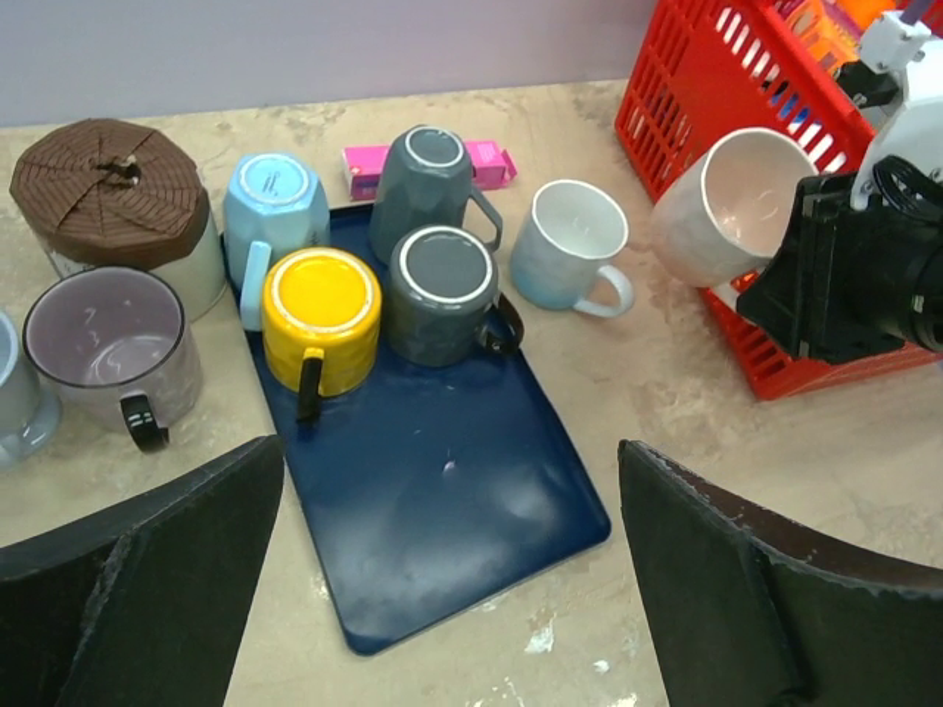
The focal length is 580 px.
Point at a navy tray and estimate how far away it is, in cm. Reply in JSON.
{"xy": [442, 516], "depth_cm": 43.2}
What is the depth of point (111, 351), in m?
0.411
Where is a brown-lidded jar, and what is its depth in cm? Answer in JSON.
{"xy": [111, 184], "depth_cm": 37.5}
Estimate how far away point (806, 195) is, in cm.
28.9
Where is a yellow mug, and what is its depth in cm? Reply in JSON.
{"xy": [317, 302], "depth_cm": 39.6}
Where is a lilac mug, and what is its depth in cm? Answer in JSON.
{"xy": [103, 346], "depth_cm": 40.6}
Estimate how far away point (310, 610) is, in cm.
38.2
